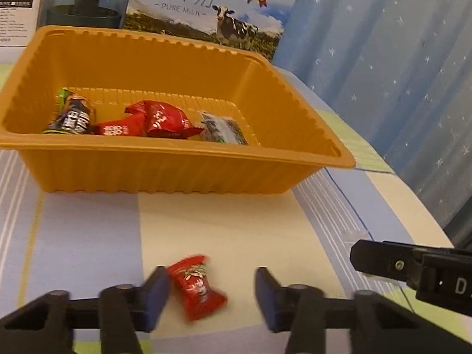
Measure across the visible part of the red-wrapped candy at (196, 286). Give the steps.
True span ≈ 3.7 cm
Opposite edges: (182, 258), (210, 315)
Apparent span = sqrt((210 - 182)^2 + (315 - 258)^2) = 64 px
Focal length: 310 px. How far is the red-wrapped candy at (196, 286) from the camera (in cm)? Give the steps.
Depth = focal length * true span / apparent span = 310 * 3.7 / 64 = 17.9 cm
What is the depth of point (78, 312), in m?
0.082
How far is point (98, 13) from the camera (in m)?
0.387
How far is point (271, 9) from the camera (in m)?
0.449
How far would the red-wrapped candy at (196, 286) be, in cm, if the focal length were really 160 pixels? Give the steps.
Depth = focal length * true span / apparent span = 160 * 3.7 / 64 = 9.2 cm
